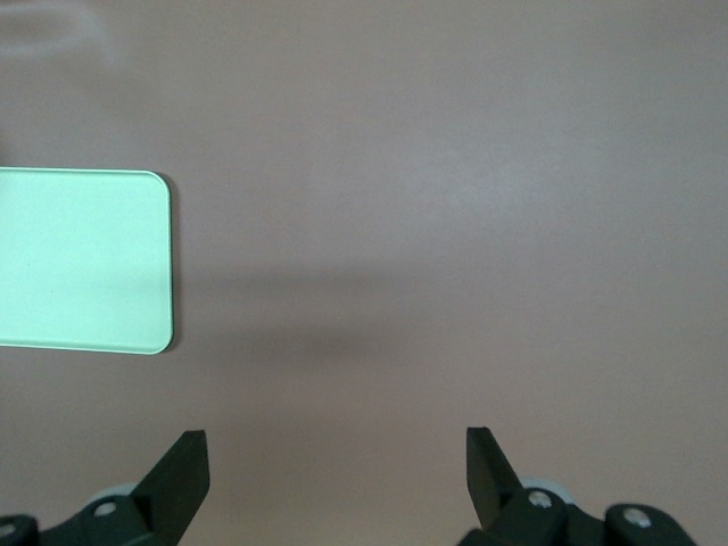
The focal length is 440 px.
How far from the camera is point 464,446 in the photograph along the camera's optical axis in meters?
0.629

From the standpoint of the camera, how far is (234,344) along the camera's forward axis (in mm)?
641

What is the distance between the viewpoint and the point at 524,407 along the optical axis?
0.616 metres

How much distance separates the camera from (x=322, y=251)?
0.614 m

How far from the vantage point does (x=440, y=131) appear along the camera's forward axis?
1.909ft

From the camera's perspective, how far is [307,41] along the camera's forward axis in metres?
0.583

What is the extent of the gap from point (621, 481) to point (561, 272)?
1.027 feet

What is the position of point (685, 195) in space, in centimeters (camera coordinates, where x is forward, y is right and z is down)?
(56.5, 41.3, -10.3)

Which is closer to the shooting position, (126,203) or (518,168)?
(518,168)

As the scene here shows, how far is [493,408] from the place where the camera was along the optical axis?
2.034 feet

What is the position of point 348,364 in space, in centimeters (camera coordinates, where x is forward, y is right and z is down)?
(63.0, -2.6, 12.8)

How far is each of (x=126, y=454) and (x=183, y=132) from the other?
49.7cm

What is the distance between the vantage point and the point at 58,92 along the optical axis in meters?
0.619

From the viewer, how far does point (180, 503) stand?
0.127 metres

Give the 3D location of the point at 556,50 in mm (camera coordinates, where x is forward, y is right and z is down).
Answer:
(558, 243, -287)

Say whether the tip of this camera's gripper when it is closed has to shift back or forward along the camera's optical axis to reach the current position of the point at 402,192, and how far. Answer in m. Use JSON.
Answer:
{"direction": "forward", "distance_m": 0.432}

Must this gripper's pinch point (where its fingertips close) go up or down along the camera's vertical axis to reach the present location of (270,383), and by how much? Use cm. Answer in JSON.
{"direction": "down", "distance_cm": 10.0}

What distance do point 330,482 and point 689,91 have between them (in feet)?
2.360

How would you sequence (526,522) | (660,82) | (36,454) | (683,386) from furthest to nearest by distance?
(36,454), (683,386), (660,82), (526,522)

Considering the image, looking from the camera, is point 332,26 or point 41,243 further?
point 41,243

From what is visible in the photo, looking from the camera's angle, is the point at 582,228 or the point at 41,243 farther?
the point at 41,243

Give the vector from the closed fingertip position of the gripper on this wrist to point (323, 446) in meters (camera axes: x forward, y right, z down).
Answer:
(0.485, -0.053, 0.194)

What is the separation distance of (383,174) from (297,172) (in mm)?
119

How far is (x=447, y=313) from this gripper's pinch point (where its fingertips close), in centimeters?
46.2

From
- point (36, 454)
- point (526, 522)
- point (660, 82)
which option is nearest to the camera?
point (526, 522)

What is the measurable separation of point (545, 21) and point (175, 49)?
491 millimetres

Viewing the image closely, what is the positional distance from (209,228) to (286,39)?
0.277 metres
